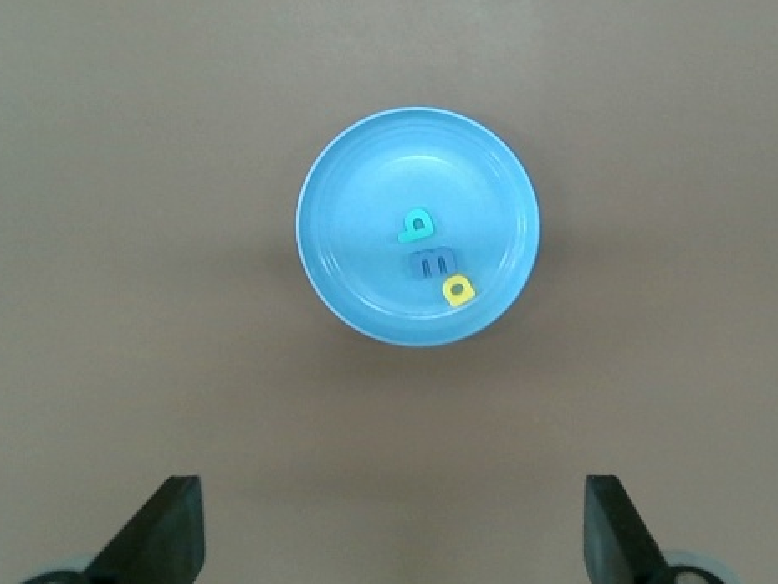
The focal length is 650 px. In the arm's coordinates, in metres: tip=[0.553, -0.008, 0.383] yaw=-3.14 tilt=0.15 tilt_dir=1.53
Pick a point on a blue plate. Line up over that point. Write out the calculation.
Blue plate: pixel (419, 211)
Going straight down, the gripper lands at: (426, 212)
Error right in the image ≈ -0.007 m
Error up in the image ≈ 0.001 m
Image right, in the arm's axes = (cos(yaw), sin(yaw)) = (cos(-3.14), sin(-3.14)) = (-1.000, -0.002)
Image up, in the arm's axes = (-sin(yaw), cos(yaw)) = (0.002, -1.000)
Move = error right × image right + error up × image up = -0.007 × (-1.000, -0.002) + 0.001 × (0.002, -1.000) = (0.007, -0.001) m
Target = tip + move = (0.553, -0.008) + (0.007, -0.001) = (0.560, -0.009) m
Length of the move = √(0.007² + (-0.001)²) = 0.007 m
Already lined up (within 0.02 m)? 0.007 < 0.02, so yes
